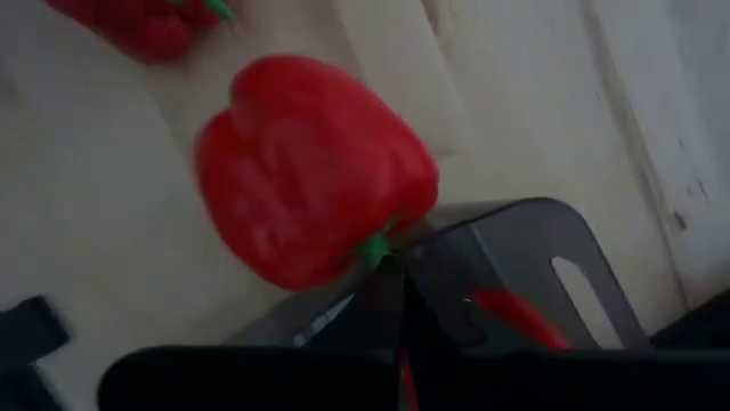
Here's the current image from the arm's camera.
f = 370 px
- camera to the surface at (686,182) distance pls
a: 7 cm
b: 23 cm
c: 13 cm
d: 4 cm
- b
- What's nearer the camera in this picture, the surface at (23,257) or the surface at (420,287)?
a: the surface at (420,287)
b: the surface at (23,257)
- a
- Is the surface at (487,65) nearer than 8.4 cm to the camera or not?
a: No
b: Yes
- a
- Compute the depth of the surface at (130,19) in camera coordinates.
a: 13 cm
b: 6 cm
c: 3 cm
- a
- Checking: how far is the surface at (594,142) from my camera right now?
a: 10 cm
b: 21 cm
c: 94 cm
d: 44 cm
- b
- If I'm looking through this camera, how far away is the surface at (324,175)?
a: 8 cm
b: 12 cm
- b
